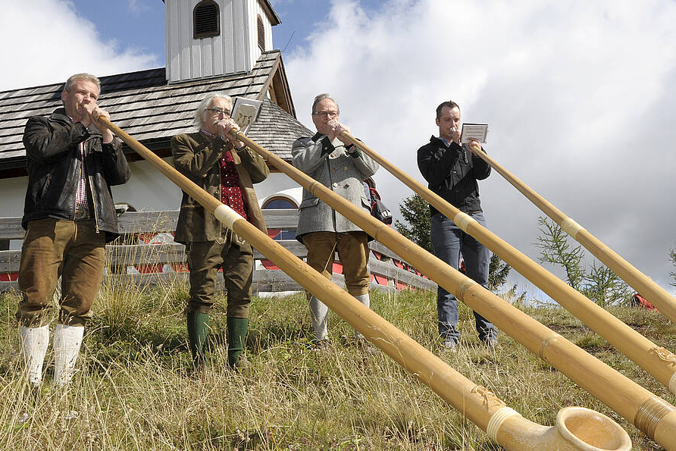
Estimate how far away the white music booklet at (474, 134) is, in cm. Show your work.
Opposite edges: (461, 131), (488, 131)
Actual size ≈ 19.5 cm
Size in the image = 488 - 461 = 27 px
Focal length ≈ 610 px
Depth = focal length * actual size / size in the image = 610 * 19.5 / 27 = 440.6 cm
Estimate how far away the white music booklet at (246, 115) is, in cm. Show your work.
Opposite edges: (251, 98), (243, 133)
Actual size ≈ 23.6 cm
Size in the image = sqrt((251 - 243)^2 + (133 - 98)^2) = 36 px
Depth = focal length * actual size / size in the image = 610 * 23.6 / 36 = 399.9 cm
